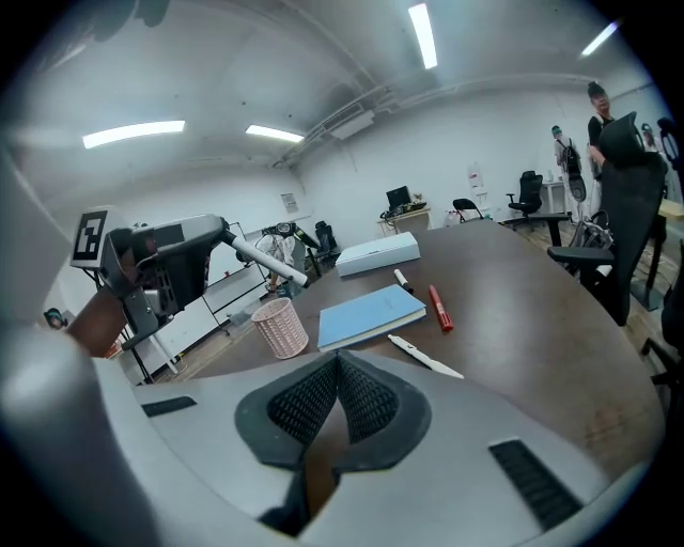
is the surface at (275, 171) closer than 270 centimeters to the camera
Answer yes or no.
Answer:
no
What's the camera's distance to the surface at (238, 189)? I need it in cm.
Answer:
307.3 centimeters or so.
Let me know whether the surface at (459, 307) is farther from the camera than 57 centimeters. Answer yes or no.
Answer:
no
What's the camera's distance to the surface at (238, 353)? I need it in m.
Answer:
Its depth is about 0.361 meters.
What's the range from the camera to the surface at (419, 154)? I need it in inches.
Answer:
About 109.1 inches.
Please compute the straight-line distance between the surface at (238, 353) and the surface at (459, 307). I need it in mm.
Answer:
524 millimeters
